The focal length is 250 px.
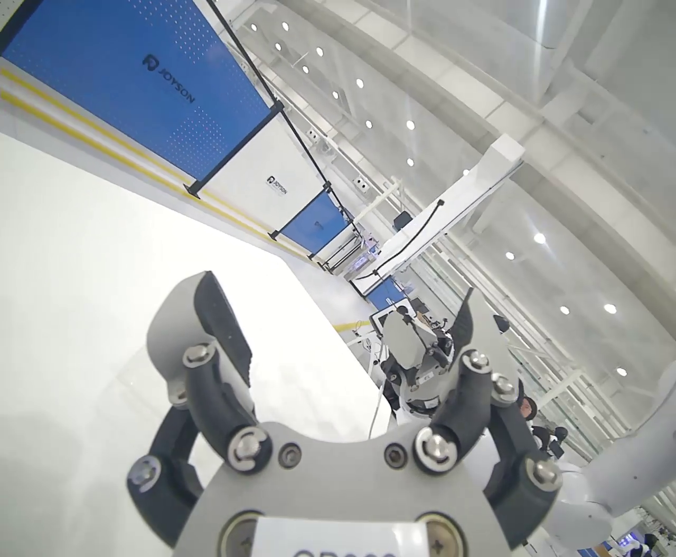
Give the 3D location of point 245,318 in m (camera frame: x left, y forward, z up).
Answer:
(0.164, 0.429, -0.068)

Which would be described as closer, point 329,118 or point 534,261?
point 534,261

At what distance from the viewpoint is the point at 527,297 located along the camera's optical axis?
180.88 inches

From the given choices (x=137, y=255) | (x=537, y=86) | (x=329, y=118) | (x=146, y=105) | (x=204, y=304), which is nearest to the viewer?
(x=204, y=304)

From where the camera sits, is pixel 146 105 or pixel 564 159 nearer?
pixel 146 105

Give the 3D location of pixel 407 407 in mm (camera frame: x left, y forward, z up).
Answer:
(-83, 317, -164)

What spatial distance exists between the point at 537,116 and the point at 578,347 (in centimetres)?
393.5

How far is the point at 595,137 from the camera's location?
2.523 m

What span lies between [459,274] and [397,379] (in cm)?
546.8

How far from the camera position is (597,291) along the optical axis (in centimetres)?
335.6

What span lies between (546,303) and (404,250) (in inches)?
109.12

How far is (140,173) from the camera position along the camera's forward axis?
1.769m

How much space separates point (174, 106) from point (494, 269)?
5.340 m

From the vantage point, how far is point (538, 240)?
12.265 feet

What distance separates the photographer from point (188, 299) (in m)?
0.085

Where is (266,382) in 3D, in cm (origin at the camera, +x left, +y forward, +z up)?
(10.8, 35.9, -14.9)

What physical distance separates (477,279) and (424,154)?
103.16 inches

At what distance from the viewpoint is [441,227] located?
3536 mm

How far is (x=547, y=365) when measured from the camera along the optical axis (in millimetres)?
4573

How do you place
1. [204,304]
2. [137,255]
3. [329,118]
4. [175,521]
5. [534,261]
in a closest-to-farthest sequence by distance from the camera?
[175,521] → [204,304] → [137,255] → [534,261] → [329,118]

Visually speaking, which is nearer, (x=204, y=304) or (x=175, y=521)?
(x=175, y=521)

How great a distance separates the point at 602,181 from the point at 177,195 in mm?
4347

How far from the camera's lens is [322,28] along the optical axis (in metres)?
4.269
